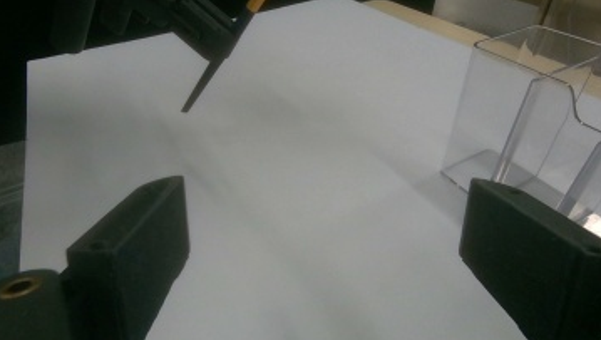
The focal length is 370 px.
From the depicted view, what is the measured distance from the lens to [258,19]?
1.821 feet

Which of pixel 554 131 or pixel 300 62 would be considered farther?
pixel 300 62

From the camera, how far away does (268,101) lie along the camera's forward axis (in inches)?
14.91

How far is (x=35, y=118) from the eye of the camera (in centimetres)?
36.9

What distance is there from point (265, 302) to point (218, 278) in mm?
35

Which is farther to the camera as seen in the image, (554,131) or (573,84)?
(573,84)

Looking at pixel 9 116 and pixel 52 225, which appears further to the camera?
pixel 9 116

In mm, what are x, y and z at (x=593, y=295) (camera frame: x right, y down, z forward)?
(50, 22, 63)

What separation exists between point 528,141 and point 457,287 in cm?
9.4

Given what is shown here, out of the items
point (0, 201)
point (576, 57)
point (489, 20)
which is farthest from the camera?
point (489, 20)

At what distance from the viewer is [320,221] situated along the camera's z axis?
257 millimetres

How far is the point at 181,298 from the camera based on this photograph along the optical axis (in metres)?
0.22

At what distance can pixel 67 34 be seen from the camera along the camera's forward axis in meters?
0.27

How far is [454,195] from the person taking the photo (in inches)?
10.68

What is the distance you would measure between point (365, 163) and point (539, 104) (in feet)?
0.43

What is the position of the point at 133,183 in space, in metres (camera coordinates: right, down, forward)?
(-0.136, 0.011, 0.293)

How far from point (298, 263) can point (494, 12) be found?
233.5 centimetres

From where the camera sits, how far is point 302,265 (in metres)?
0.23

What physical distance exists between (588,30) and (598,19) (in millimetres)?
268

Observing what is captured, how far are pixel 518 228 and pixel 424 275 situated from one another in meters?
0.16

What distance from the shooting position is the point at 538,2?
1.50 m

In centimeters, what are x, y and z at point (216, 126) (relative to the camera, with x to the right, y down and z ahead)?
(-8.0, -4.2, 34.7)

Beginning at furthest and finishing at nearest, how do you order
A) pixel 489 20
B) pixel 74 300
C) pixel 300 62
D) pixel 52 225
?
pixel 489 20, pixel 300 62, pixel 52 225, pixel 74 300
